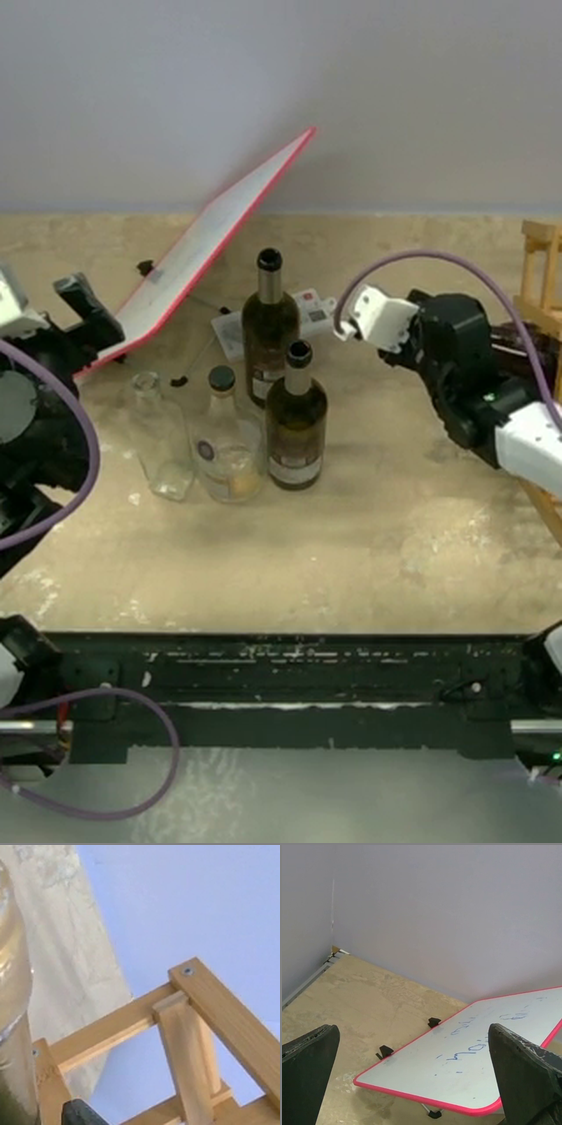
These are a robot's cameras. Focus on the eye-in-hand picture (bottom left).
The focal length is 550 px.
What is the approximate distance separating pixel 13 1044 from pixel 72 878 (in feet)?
1.473

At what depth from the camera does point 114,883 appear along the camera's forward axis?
0.562 m

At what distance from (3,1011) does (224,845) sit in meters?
0.443

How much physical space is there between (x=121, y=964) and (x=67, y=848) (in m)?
0.171

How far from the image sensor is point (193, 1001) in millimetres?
317

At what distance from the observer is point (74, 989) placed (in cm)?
53.5

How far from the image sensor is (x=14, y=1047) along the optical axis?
0.290 ft

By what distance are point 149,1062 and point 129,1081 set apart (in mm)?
35

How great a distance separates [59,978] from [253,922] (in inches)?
7.28

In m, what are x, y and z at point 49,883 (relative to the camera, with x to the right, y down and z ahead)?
(-0.080, -0.089, 0.487)

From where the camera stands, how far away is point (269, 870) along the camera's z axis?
50.7 centimetres

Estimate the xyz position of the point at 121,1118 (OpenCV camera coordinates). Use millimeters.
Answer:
(-20, 146, 600)

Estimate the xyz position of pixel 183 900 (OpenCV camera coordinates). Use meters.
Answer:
(0.036, -0.078, 0.555)

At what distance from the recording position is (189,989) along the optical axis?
0.320m

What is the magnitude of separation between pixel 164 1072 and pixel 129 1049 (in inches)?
2.11

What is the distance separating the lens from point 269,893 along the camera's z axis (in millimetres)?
523

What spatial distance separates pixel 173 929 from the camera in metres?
0.586

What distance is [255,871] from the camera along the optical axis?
1.674 feet
